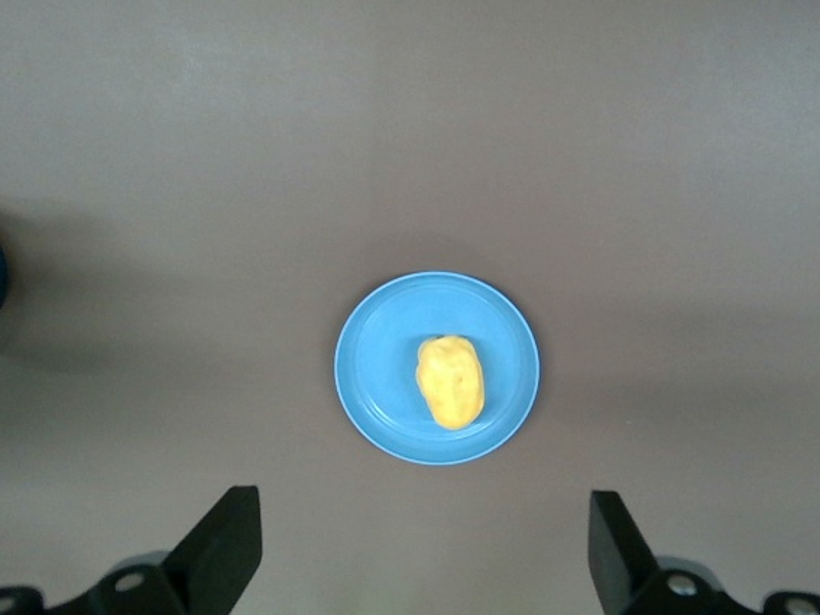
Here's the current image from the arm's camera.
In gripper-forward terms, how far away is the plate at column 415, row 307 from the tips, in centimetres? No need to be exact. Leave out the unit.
38
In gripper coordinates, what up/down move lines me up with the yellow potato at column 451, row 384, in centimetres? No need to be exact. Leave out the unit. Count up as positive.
-6
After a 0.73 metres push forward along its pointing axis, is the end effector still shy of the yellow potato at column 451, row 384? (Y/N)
N
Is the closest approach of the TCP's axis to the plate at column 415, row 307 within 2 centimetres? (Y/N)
N
